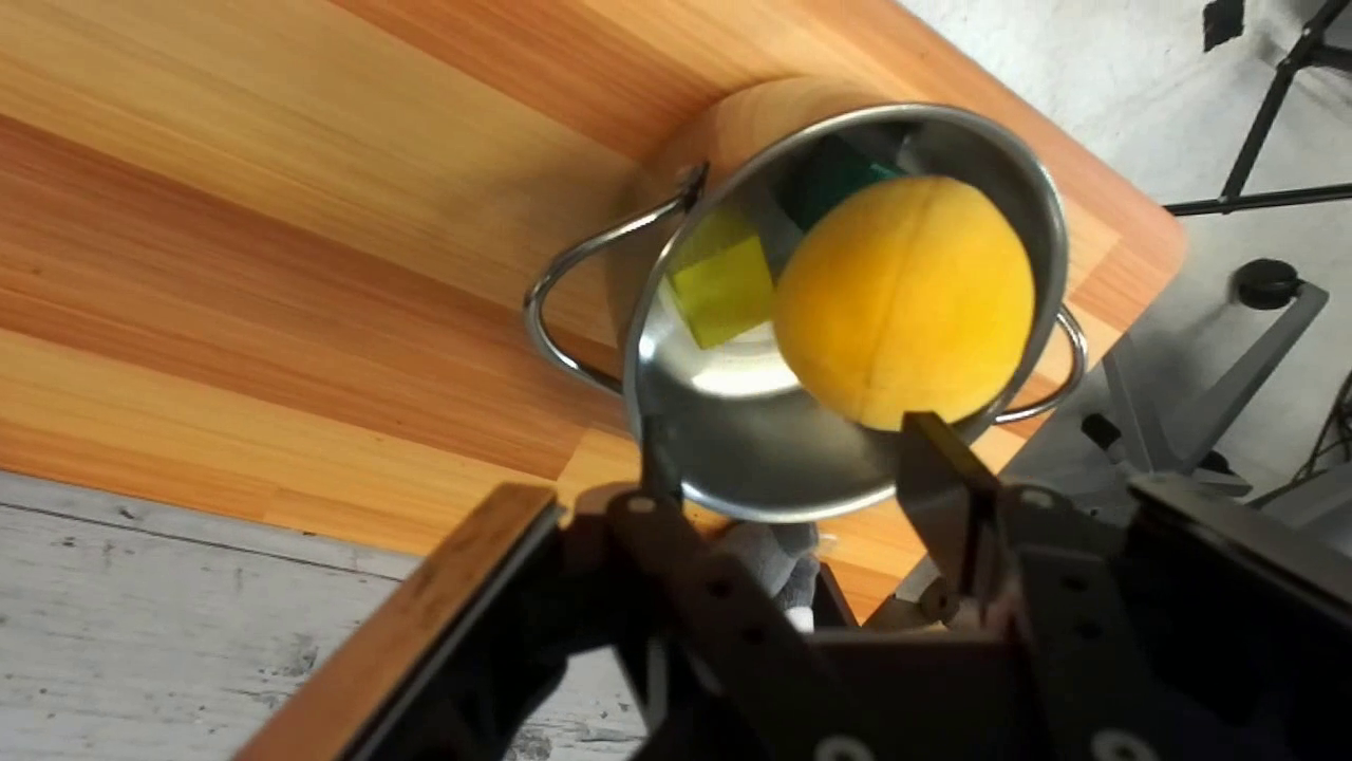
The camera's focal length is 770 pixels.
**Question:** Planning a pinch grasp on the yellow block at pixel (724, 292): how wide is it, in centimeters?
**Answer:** 3.0 cm.

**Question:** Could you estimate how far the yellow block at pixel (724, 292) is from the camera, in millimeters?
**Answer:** 238 mm.

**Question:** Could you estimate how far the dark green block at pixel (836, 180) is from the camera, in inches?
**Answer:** 9.3 in.

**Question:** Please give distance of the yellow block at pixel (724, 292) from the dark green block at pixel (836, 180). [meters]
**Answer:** 0.048 m.

